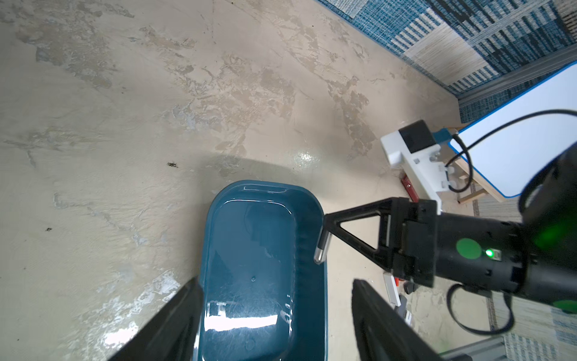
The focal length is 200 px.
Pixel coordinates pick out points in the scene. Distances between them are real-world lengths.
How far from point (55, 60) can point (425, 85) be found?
84.1cm

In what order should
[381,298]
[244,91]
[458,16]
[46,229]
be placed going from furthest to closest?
1. [458,16]
2. [244,91]
3. [46,229]
4. [381,298]

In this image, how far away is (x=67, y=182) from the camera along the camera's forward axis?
0.22 metres

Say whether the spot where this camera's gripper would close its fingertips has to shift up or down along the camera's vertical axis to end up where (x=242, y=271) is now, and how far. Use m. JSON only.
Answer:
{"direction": "down", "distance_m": 0.076}

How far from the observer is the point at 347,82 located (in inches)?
18.40

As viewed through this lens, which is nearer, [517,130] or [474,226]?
[474,226]

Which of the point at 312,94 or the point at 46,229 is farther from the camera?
the point at 312,94

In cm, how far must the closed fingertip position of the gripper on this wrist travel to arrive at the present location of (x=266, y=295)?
23.0

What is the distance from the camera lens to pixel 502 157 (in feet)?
1.50

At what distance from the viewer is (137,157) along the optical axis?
0.836 feet

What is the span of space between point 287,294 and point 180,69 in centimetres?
35.5

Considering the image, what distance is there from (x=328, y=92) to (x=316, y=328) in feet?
1.31

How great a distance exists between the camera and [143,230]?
0.24m

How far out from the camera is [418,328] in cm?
43.2

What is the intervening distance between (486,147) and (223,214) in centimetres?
57.2

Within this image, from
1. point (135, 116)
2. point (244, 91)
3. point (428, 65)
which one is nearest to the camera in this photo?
point (135, 116)

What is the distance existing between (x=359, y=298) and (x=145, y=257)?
0.25 meters

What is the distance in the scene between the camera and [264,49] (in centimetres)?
37.6

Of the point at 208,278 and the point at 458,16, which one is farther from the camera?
the point at 458,16

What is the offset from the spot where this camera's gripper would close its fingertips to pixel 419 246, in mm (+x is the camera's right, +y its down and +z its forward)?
(111, 3, 66)

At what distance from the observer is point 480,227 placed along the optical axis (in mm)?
165

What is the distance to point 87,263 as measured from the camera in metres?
0.22

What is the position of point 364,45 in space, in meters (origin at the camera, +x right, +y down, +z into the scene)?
(0.221, -0.320, 0.528)

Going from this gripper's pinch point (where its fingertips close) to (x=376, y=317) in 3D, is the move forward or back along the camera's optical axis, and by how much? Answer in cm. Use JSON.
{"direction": "back", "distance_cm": 2.0}

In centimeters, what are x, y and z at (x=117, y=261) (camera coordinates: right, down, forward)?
(-18.4, 9.1, 22.8)

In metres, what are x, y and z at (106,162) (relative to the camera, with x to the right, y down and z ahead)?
(-0.207, -0.015, 0.240)

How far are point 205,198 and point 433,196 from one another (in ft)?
0.88
